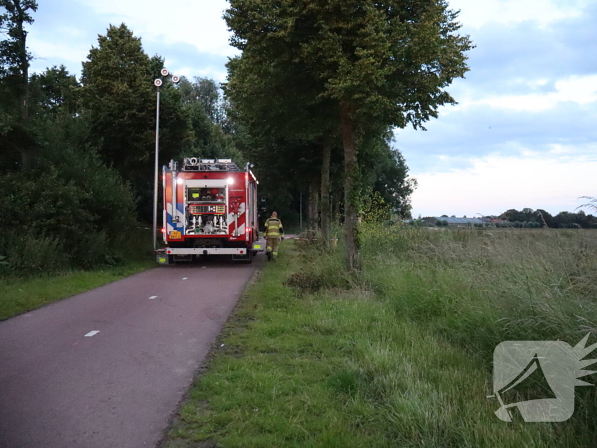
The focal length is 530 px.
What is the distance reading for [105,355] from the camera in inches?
258

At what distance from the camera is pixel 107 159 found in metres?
28.1

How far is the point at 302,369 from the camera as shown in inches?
229

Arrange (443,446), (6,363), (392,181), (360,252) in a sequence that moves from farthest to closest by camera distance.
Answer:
(392,181) > (360,252) > (6,363) > (443,446)

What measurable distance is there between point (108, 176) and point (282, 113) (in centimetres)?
855

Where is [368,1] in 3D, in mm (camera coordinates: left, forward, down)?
(-1377, 10454, -4358)

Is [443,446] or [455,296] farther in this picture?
[455,296]

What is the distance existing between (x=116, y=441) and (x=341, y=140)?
14333mm

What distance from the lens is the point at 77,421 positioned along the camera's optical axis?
451 centimetres

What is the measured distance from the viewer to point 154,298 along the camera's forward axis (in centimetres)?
1104

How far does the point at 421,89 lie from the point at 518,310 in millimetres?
7018

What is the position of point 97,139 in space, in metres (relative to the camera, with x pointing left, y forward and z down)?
(9.41, 25.17, -3.96)

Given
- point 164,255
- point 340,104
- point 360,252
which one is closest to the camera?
point 340,104

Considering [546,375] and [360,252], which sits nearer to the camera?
[546,375]

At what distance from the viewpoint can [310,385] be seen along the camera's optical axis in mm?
5323

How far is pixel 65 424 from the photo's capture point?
4.46 m

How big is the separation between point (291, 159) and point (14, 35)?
12.3 m

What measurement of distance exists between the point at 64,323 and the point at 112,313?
95 cm

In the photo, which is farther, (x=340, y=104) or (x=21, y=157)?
(x=21, y=157)

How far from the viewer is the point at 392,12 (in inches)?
454

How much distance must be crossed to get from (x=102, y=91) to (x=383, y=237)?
19.5 meters

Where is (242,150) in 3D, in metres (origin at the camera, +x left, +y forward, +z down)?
(3.27, 31.49, -4.32)

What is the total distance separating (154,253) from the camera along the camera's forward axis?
22.0m
